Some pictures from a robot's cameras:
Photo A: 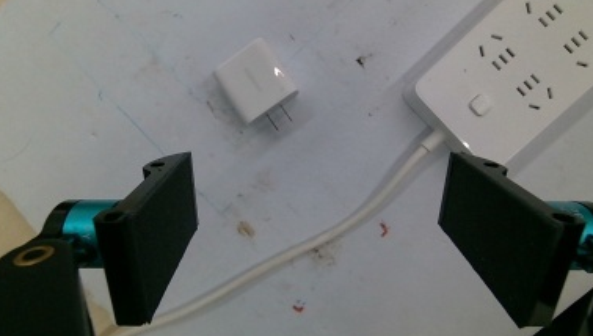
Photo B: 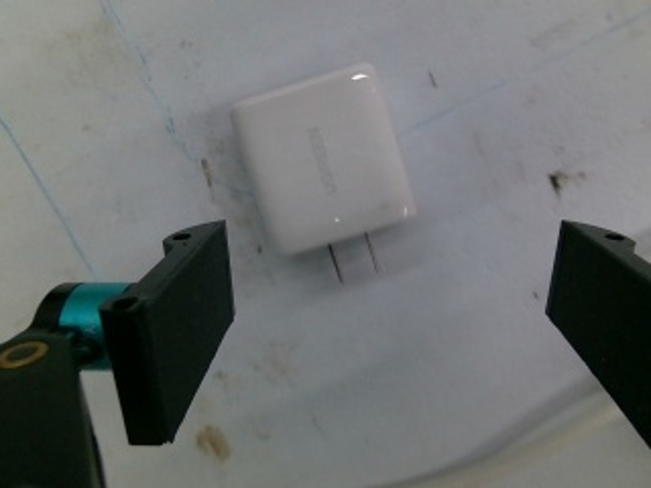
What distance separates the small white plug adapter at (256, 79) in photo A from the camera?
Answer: approx. 0.253 m
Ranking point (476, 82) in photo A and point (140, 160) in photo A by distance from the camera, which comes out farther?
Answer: point (140, 160) in photo A
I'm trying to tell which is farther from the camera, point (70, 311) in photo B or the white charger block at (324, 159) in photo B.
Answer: the white charger block at (324, 159) in photo B
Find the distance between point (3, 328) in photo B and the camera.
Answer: approx. 0.173 m
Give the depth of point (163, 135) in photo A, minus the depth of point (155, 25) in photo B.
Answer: 0.125 m
